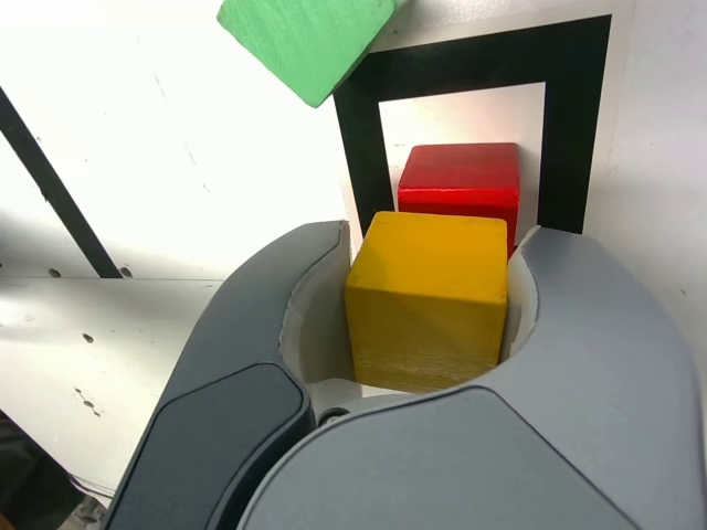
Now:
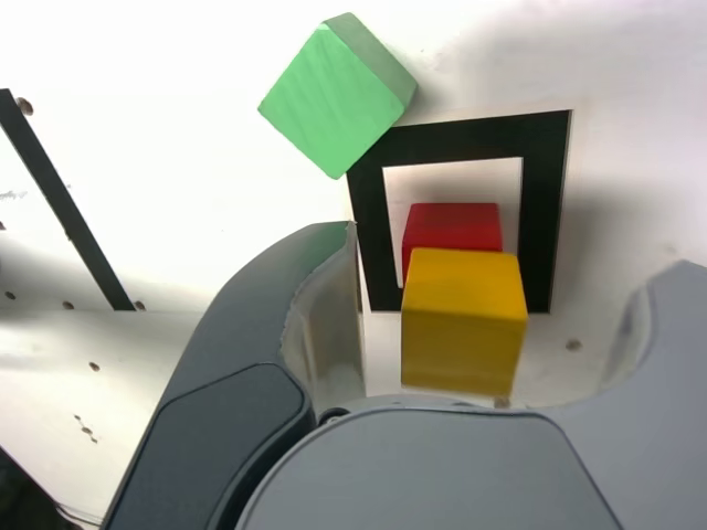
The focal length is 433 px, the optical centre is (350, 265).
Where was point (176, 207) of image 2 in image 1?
[152, 159]
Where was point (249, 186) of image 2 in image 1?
[228, 131]
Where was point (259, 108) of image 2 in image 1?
[218, 16]
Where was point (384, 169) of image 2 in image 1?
[381, 104]
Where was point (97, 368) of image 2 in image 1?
[91, 339]
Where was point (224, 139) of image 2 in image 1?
[198, 76]
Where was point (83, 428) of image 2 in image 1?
[85, 402]
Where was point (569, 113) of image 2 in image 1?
[605, 20]
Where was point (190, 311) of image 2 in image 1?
[177, 279]
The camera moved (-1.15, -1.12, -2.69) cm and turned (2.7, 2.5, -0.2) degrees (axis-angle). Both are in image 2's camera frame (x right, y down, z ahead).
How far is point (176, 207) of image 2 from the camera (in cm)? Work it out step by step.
Same point in image 1: (152, 159)
Lens distortion: small
With the camera's turn undone = (152, 159) rotated by (-2.7, -2.5, 0.2) degrees = (131, 178)
Disparity in x = 131 − 176 = -45 px
Pixels from centre = 131 − 350 = -219 px
Depth = (focal length × move right − pixels from centre × move ahead) / disparity = (433 × (-1.15) − (-219) × (-2.69)) / (-45) = (-497.95 − 589.11) / (-45) = -1087.06 / (-45) = 24.2 cm
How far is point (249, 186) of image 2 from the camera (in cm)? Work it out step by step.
Same point in image 1: (228, 131)
Lens distortion: small
With the camera's turn undone = (228, 131) rotated by (-2.7, -2.5, 0.2) degrees = (210, 151)
Disparity in x = 210 − 249 = -39 px
Pixels from centre = 210 − 350 = -140 px
Depth = (focal length × move right − pixels from centre × move ahead) / disparity = (433 × (-1.15) − (-140) × (-2.69)) / (-39) = (-497.95 − 376.6) / (-39) = -874.55 / (-39) = 22.4 cm
